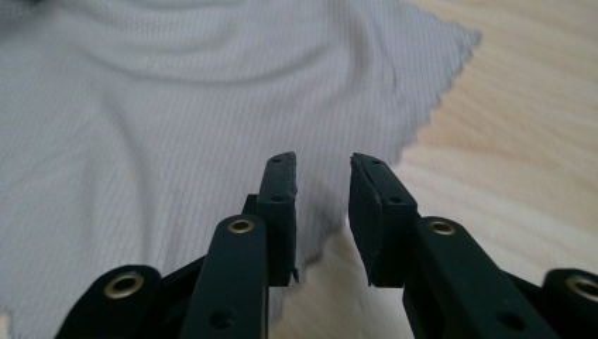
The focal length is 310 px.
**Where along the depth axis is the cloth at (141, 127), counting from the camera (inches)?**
Looks like 5.7 inches.

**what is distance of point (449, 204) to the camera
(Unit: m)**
That's 0.125 meters.

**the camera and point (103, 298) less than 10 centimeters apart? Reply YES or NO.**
YES.

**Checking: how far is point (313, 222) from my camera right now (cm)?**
Close to 12.2 centimeters.

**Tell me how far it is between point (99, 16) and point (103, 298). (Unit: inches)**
That's roughly 7.8 inches.

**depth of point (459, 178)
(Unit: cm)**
13.0 centimeters from the camera.

